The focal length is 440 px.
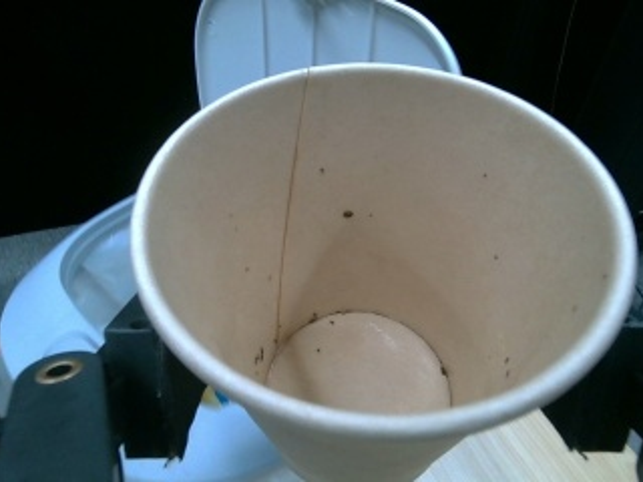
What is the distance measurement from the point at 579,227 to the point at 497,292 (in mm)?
28

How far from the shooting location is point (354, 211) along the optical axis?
11.8cm

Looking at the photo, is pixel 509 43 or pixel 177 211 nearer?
pixel 177 211

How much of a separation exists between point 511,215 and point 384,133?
0.032 metres

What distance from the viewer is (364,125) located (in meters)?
0.095

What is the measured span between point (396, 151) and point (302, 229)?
3.7 cm

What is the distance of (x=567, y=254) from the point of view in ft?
0.236

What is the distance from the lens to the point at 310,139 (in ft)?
0.315

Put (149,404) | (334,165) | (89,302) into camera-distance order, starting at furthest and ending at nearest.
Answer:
1. (89,302)
2. (334,165)
3. (149,404)

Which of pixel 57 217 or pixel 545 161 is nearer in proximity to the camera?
pixel 545 161

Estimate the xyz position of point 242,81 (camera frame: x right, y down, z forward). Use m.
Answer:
(-0.046, -0.093, 0.253)

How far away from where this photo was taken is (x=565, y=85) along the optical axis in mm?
1365

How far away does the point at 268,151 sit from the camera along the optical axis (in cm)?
9.2

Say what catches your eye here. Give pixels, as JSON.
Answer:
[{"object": "paper cup", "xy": [378, 250]}]

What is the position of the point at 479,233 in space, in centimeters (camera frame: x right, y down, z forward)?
(3.4, -0.2, 9.5)

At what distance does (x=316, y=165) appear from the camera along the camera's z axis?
0.338 ft

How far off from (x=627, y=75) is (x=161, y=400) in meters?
1.535

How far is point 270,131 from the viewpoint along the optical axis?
0.297 feet
